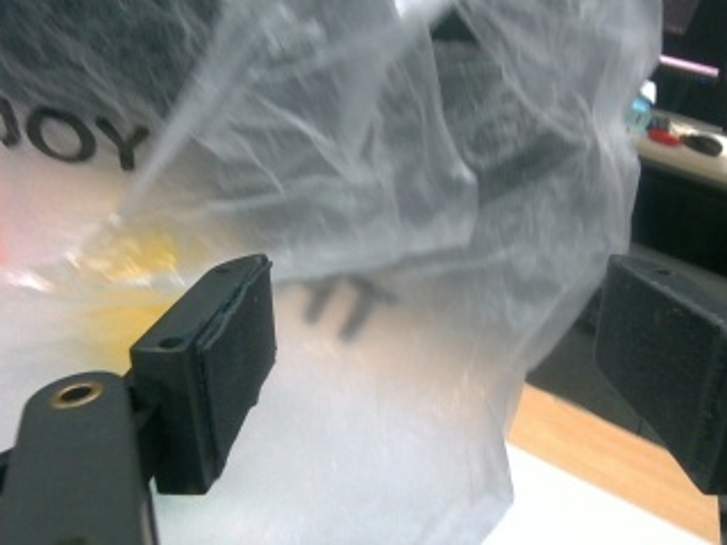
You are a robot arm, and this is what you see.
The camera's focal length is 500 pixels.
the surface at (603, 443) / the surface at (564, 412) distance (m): 0.04
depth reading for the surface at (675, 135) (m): 1.08
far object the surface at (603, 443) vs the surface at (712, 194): surface at (712, 194)
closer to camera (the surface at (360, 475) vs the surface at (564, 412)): surface at (360, 475)
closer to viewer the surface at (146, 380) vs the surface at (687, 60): surface at (146, 380)
